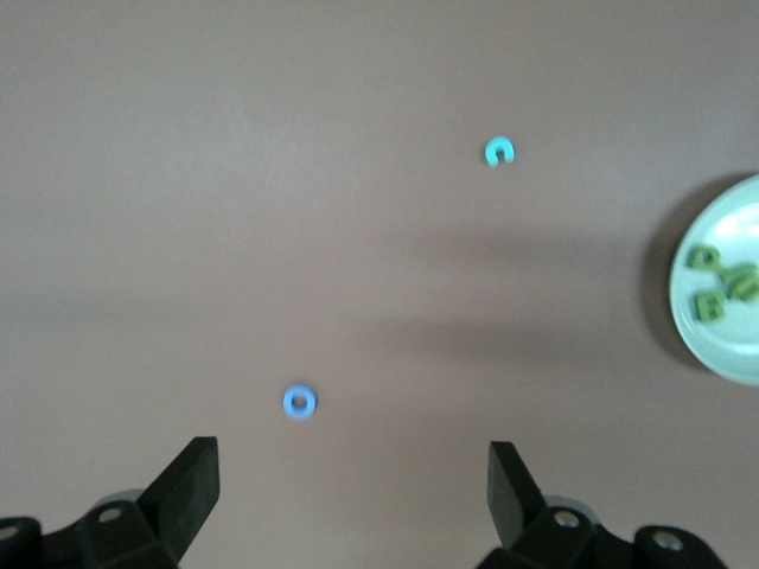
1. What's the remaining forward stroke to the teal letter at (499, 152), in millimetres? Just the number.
274
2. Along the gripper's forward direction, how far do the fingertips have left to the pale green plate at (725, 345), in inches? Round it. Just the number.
11
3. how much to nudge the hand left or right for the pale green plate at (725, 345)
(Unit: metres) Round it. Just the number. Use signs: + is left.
-0.34
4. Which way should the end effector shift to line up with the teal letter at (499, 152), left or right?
right
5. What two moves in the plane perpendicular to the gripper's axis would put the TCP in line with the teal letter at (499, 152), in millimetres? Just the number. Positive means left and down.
(-117, -165)
